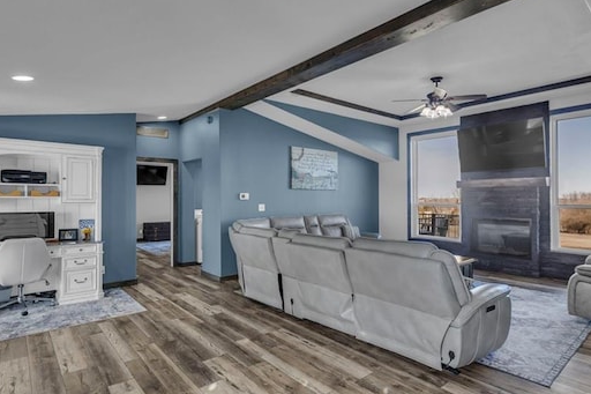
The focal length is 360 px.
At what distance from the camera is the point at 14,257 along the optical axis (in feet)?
13.6

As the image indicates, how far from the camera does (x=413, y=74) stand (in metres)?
4.66

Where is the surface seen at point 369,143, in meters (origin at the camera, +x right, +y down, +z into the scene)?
(1.53, -1.08, 7.26)

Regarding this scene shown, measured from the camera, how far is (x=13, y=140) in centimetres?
450

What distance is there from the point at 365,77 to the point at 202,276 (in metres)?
4.00

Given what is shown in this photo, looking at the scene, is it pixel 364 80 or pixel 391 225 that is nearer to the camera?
pixel 364 80

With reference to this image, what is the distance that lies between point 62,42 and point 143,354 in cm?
250

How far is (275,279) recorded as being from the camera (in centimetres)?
417

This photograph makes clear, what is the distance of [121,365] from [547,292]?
5153mm

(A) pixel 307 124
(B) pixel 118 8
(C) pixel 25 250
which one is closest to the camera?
(B) pixel 118 8

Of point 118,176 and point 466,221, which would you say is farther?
point 466,221

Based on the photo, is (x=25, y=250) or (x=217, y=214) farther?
(x=217, y=214)

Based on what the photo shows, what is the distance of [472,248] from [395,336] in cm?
442

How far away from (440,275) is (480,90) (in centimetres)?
407

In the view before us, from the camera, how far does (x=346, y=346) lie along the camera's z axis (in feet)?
10.5

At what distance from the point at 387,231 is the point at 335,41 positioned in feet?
18.4

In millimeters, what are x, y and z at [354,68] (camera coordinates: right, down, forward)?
(759, -1617, 4517)

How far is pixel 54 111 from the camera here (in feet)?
16.0

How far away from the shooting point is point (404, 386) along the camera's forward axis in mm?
2486

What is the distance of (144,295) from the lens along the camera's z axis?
5.06 m

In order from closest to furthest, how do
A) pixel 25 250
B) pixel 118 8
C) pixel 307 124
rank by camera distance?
pixel 118 8
pixel 25 250
pixel 307 124

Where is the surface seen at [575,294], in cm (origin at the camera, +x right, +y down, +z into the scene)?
(298, 103, 364)

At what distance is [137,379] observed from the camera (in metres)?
2.74
